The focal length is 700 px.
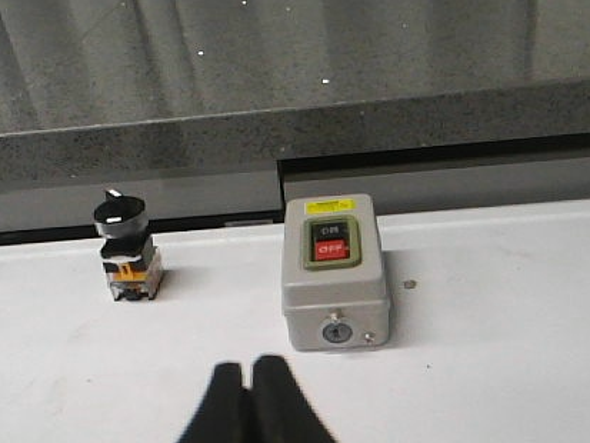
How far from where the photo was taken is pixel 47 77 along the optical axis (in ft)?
2.04

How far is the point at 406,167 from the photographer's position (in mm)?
521

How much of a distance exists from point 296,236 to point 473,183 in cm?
16.7

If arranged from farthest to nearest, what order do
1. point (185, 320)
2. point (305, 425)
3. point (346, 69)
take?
point (346, 69) > point (185, 320) > point (305, 425)

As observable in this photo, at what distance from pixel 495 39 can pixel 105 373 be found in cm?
39.0

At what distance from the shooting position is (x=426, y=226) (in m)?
0.51

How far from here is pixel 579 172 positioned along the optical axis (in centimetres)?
51.7

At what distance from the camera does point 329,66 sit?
1.834 feet

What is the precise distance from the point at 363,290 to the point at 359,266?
0.58 inches

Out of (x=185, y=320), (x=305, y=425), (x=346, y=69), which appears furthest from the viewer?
(x=346, y=69)

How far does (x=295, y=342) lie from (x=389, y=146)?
0.17 metres

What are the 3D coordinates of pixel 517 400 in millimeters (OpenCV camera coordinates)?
(110, 89, 361)

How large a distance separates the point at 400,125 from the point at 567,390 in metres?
0.20

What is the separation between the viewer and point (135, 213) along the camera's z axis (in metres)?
0.44

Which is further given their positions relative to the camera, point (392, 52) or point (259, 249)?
point (392, 52)

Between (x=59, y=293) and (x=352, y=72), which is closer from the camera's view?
(x=59, y=293)

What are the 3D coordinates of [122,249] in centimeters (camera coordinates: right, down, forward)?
(-11.1, 1.8, 44.6)

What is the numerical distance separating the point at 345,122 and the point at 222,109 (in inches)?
3.46

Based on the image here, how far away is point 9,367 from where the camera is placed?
1.381ft

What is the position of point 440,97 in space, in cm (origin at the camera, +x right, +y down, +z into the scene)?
(9.7, -8.2, 47.8)

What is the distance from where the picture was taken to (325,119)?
48.8 centimetres

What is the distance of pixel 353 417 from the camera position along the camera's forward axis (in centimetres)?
36.1

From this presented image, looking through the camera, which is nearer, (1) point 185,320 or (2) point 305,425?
(2) point 305,425
